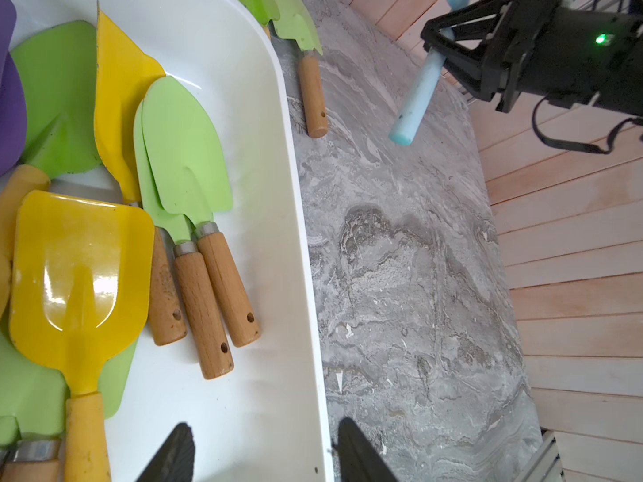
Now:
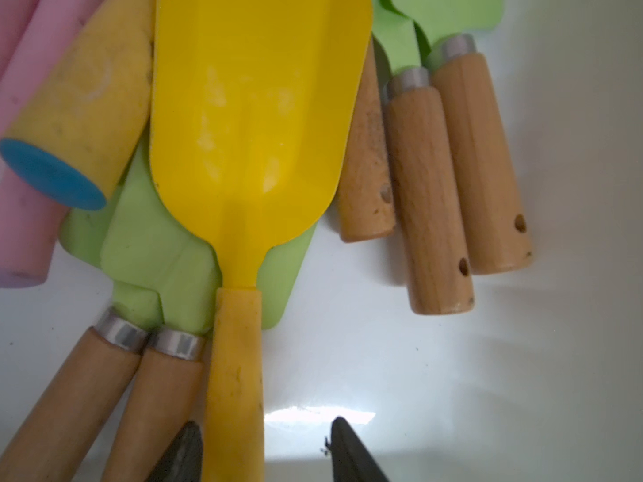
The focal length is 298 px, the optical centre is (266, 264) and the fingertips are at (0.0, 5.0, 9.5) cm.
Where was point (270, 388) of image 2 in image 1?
[114, 458]
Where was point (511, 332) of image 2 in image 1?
[264, 374]
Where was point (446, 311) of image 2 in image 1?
[218, 375]
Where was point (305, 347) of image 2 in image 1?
[138, 420]
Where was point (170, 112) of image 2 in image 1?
[25, 298]
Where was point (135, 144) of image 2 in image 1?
out of view
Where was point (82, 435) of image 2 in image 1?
out of view
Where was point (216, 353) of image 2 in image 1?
[70, 446]
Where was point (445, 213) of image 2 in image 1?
[210, 320]
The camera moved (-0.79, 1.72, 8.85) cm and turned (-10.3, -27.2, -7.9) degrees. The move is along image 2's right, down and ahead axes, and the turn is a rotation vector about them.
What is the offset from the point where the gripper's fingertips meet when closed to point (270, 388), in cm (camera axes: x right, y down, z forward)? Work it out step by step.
In image 1: (114, 458)
Lens distortion: small, but non-square pixels can throw off triangulation
Depth by eye ≈ 12.9 cm
Right of the camera ≈ 0.2 cm
Down from the camera ≈ 5.0 cm
Offset = (right, down, depth) - fingertips = (0.2, 5.0, 12.9) - (0.0, 5.0, 9.5) = (0.2, 0.0, 3.4) cm
Between the fingers? no
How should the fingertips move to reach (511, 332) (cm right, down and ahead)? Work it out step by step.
In image 1: (264, 374)
Lens distortion: small
Corrected for the turn = (264, 374) rotated by (10.3, 27.2, 7.9) degrees = (399, 333)
Shift in x = 399 - 511 = -112 px
Pixels from centre = 399 - 266 = 133 px
Depth = (focal length × move right - pixels from centre × move ahead) / shift = (298 × (-0.79) - 133 × 8.85) / (-112) = (-235.42 - 1177.05) / (-112) = -1412.47 / (-112) = 12.6 cm
Right of the camera ≈ 10.4 cm
Down from the camera ≈ 2.7 cm
Offset = (right, down, depth) - fingertips = (10.4, 2.7, 12.6) - (0.0, 5.0, 9.5) = (10.4, -2.3, 3.1) cm
Between the fingers? no
